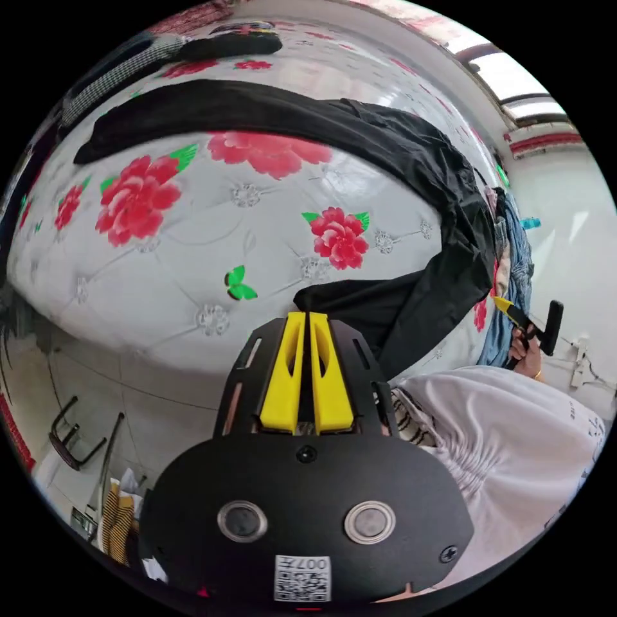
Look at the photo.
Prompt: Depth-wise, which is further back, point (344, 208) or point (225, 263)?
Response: point (344, 208)

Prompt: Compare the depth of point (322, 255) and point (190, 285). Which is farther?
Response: point (322, 255)

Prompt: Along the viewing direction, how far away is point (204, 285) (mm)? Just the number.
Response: 145

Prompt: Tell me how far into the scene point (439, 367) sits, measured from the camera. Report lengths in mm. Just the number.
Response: 271

